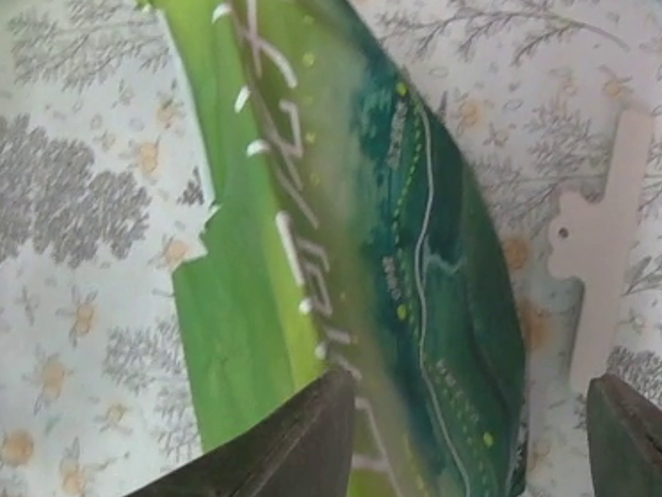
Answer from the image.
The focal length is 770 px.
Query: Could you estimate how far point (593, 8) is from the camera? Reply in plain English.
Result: The camera depth at point (593, 8) is 41.0 centimetres.
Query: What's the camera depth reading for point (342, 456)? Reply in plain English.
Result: The camera's distance to point (342, 456) comes out to 14.2 centimetres.
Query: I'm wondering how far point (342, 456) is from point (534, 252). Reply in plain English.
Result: The distance separating point (534, 252) and point (342, 456) is roughly 27.5 centimetres.
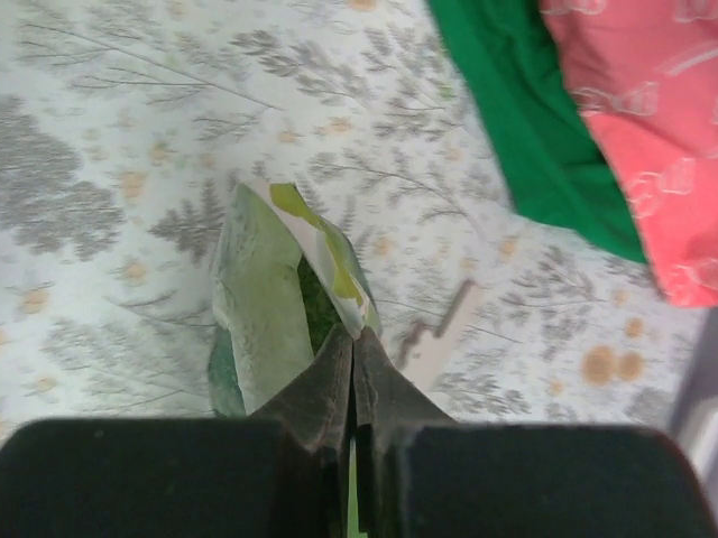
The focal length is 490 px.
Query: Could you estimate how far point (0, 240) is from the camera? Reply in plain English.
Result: The camera depth at point (0, 240) is 29.7 centimetres.
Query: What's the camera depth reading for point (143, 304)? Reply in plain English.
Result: The camera's distance to point (143, 304) comes out to 32.7 centimetres.
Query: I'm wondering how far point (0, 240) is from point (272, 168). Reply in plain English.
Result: The distance separating point (272, 168) and point (0, 240) is roughly 17.6 centimetres.
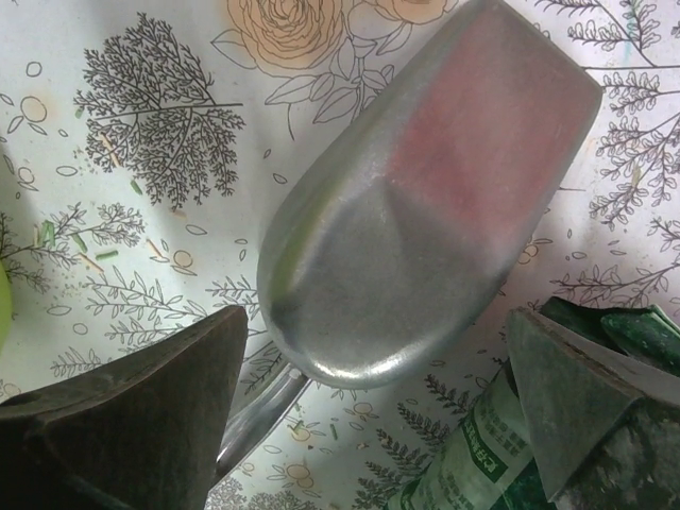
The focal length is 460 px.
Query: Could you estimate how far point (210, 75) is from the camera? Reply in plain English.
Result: The camera depth at point (210, 75) is 15.8 centimetres.
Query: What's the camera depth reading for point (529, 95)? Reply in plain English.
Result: The camera's distance to point (529, 95) comes out to 13.2 centimetres.
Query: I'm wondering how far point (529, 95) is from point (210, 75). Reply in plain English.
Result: The distance separating point (210, 75) and point (529, 95) is roughly 10.3 centimetres.
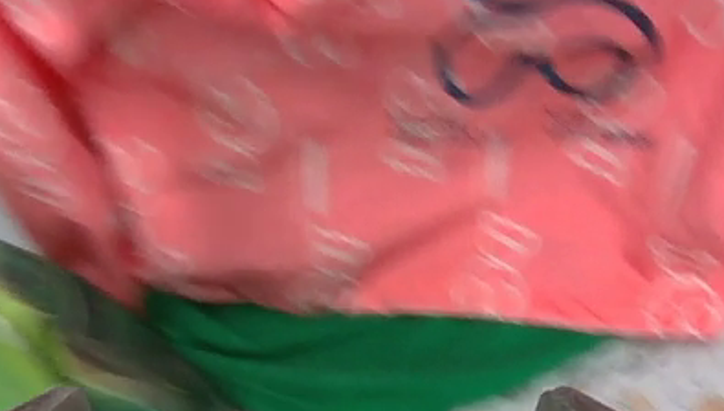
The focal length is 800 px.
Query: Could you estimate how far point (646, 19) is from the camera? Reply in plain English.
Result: The camera depth at point (646, 19) is 39.2 centimetres.
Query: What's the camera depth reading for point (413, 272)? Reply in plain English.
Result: The camera's distance to point (413, 272) comes out to 48.2 centimetres.
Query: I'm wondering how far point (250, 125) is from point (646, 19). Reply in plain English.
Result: The distance separating point (646, 19) and point (250, 125) is roughly 20.3 centimetres.
